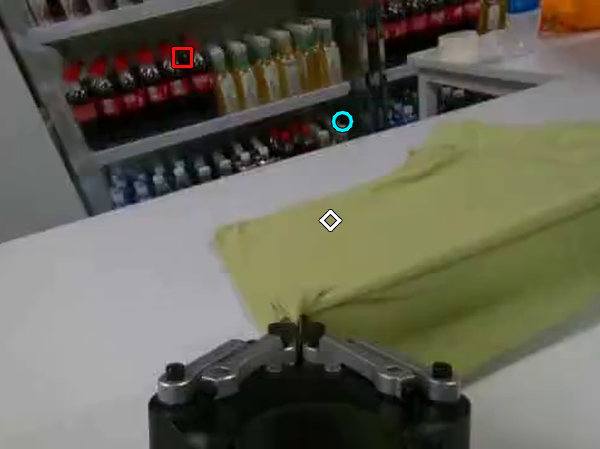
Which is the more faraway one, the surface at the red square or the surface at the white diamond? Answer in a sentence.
The surface at the red square is more distant.
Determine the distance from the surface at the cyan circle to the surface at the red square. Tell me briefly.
Somewhere around 61.9 centimetres.
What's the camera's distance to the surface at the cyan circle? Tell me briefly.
153.4 centimetres.
